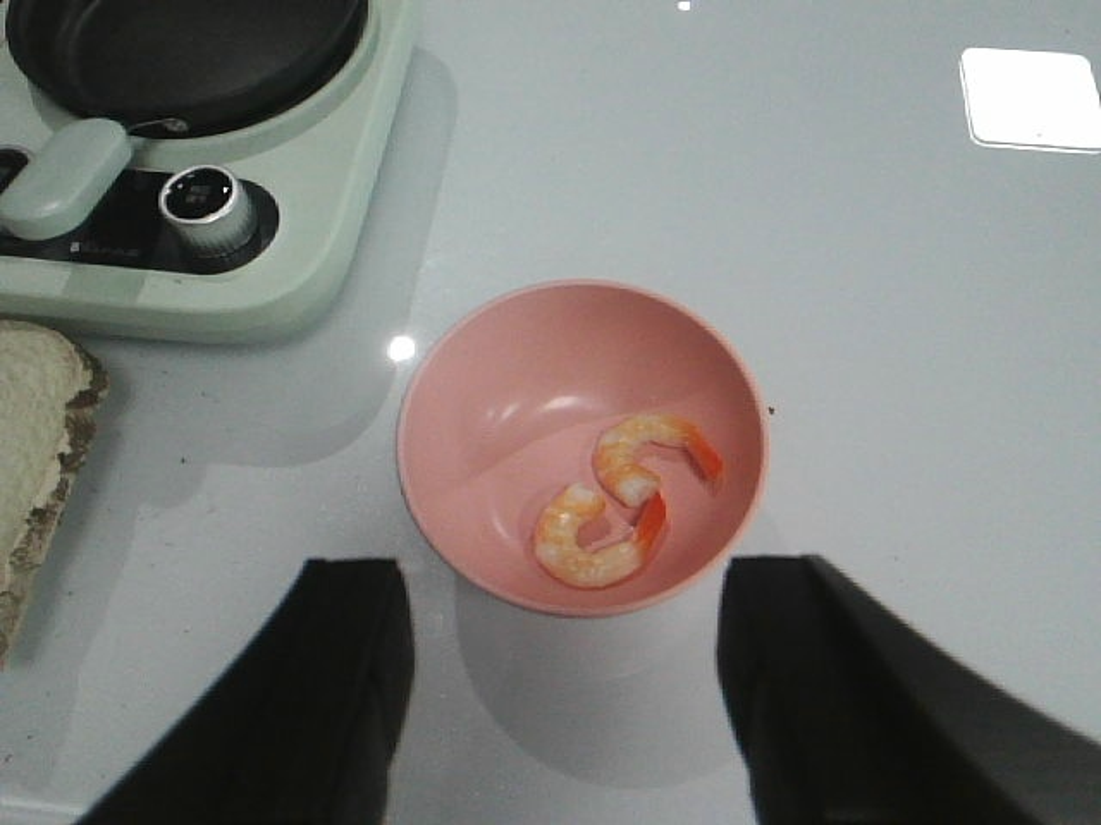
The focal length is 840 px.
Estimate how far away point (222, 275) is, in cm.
34.4
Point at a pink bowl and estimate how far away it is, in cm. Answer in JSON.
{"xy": [513, 396], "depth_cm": 35.3}
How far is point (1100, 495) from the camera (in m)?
0.351
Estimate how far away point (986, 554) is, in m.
0.341
